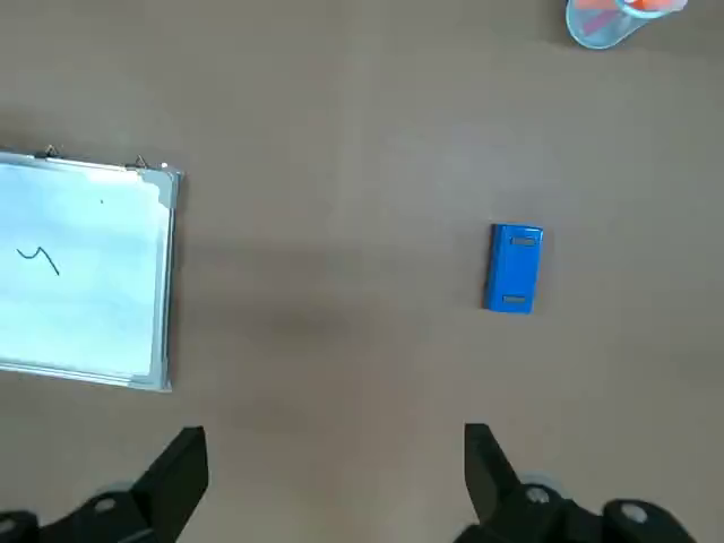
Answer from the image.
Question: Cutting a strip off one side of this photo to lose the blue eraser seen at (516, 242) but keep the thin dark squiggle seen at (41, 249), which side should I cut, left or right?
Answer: right

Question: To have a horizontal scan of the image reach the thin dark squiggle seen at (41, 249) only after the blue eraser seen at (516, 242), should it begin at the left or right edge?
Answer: right

